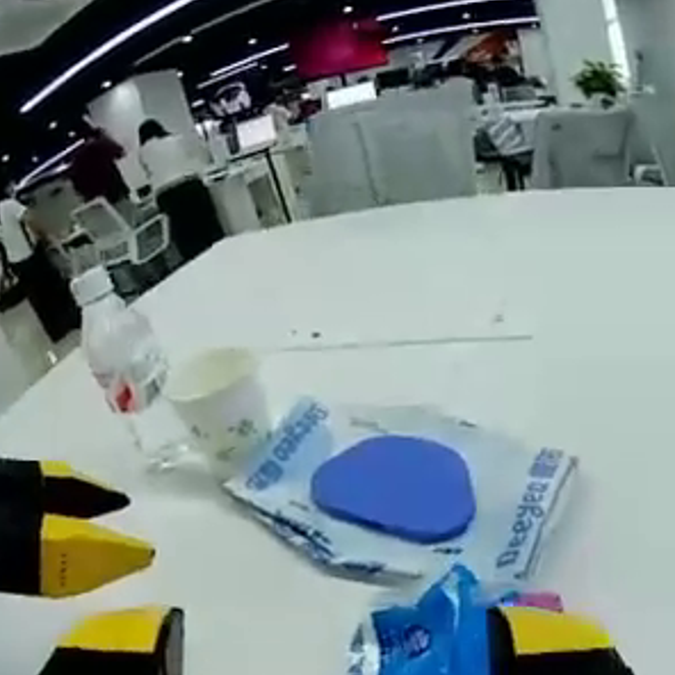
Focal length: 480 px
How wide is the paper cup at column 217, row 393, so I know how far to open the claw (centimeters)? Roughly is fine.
6 centimeters
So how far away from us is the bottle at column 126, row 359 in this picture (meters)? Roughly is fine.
0.36 meters
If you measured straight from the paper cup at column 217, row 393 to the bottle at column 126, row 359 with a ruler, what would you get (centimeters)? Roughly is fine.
9 centimeters
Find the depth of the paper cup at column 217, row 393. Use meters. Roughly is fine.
0.33 meters
